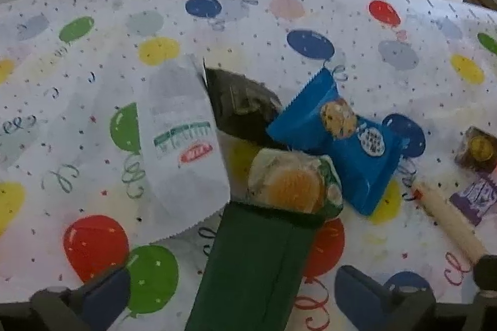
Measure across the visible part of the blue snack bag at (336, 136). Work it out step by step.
Physical span ≈ 8.1 cm
Edge pixels: (294, 99), (388, 182)
Span in the image = √((388 - 294)² + (182 - 99)²) = 125 px
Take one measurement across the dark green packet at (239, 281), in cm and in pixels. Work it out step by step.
Physical span ≈ 4.6 cm
Edge pixels: (205, 271), (294, 299)
Span in the image = √((294 - 205)² + (299 - 271)²) = 93 px
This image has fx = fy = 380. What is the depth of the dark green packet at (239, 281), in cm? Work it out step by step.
Distance from the camera = focal length × physical span / span in the image = 380 × 4.6 / 93 = 18.8 cm
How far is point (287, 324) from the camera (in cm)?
18.6
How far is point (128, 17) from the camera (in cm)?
35.5
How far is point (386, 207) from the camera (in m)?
0.230
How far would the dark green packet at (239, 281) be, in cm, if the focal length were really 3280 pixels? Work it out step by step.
Distance from the camera = focal length × physical span / span in the image = 3280 × 4.6 / 93 = 162.2 cm
